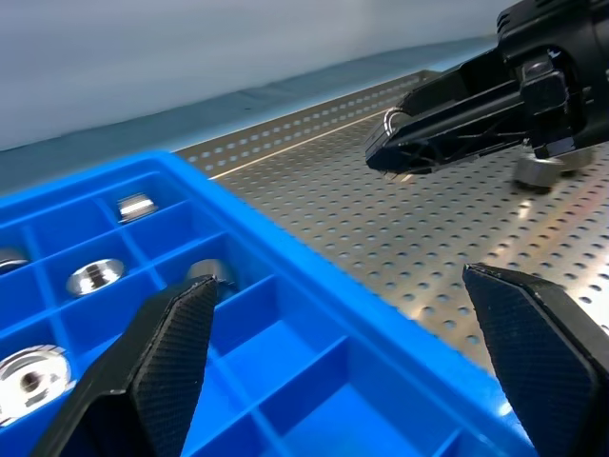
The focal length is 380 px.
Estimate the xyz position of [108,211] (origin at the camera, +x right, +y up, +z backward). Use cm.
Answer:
(-14.2, 1.4, -27.1)

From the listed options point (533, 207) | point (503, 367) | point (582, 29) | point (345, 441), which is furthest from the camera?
point (533, 207)

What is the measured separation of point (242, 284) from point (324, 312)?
0.083m

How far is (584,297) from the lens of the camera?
0.771ft

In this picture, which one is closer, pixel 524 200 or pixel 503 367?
pixel 503 367

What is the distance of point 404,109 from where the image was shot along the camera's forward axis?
0.662ft

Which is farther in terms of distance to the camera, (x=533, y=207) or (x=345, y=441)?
(x=533, y=207)

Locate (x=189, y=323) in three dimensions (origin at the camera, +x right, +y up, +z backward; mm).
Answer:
(-25, -21, -83)

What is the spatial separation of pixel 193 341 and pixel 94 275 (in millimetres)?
175

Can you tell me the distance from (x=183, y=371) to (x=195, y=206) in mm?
199

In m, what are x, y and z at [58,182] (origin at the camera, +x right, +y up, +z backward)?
(-0.179, 0.035, -0.271)

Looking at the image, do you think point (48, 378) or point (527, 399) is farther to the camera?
point (48, 378)

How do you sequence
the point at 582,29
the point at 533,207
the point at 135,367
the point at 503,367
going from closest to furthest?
the point at 135,367, the point at 503,367, the point at 582,29, the point at 533,207

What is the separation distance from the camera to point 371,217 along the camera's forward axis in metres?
0.312

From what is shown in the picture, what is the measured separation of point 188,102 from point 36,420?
1.706 feet

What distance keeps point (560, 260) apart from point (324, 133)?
301mm

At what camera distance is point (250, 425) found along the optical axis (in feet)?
0.478

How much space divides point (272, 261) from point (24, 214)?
0.616 feet

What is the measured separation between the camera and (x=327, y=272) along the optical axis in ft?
0.579

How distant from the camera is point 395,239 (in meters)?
0.287

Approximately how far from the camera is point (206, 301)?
96mm

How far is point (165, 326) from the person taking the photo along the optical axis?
0.238 ft

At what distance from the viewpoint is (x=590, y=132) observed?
0.134 m
